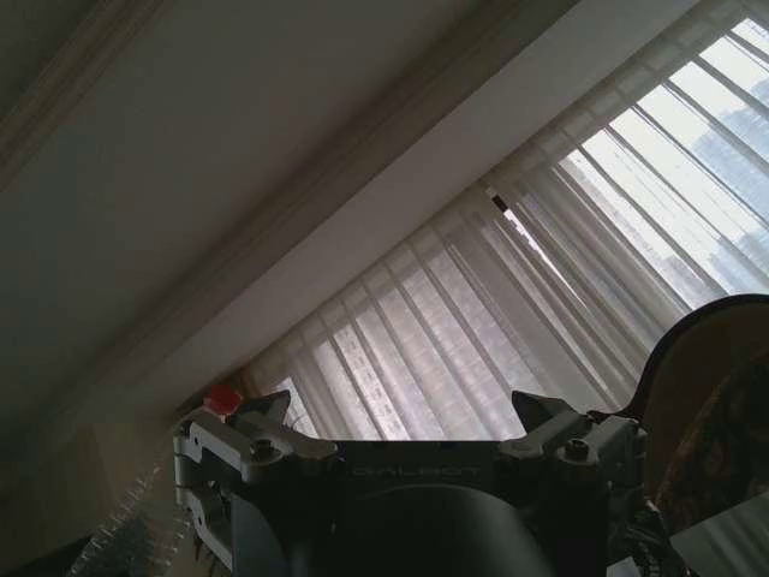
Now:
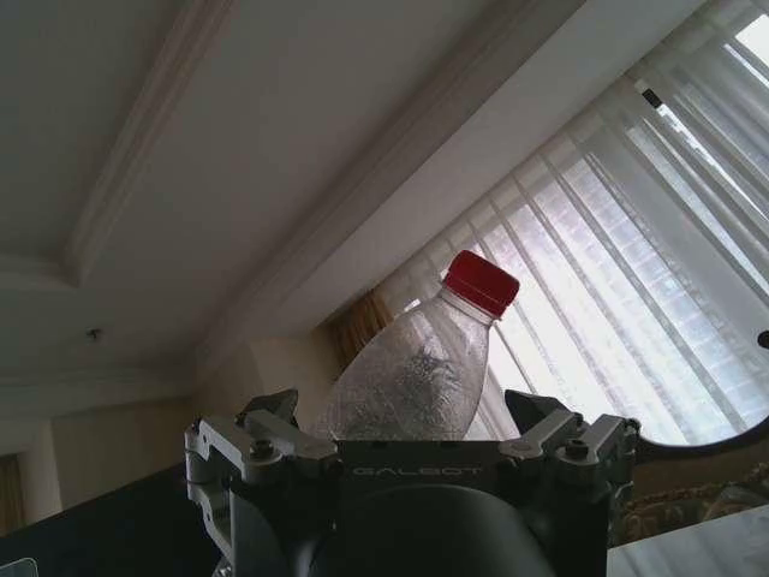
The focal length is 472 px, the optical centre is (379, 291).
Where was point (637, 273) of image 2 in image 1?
[491, 355]
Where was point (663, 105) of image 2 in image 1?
[509, 210]
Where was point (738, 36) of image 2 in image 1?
[560, 162]
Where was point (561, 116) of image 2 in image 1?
[426, 211]
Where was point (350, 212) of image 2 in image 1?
[220, 288]
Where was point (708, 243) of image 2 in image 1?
[548, 331]
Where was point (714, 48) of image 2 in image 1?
[544, 169]
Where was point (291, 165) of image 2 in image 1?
[158, 237]
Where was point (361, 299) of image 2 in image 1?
[229, 377]
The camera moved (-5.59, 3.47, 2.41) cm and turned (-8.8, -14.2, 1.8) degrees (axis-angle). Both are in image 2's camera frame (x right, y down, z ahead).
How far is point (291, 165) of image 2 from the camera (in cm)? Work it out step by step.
In image 1: (158, 237)
Lens distortion: small
With the camera's turn undone = (158, 237) rotated by (8.8, 14.2, -1.8) degrees = (282, 174)
Disparity in x = 282 - 291 = -9 px, too small to triangulate
Depth: about 218.1 cm
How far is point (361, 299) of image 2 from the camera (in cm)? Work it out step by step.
In image 1: (229, 377)
Lens distortion: small
With the camera's turn undone = (229, 377) rotated by (8.8, 14.2, -1.8) degrees = (354, 304)
Disparity in x = 354 - 361 = -7 px, too small to triangulate
Depth: about 336.0 cm
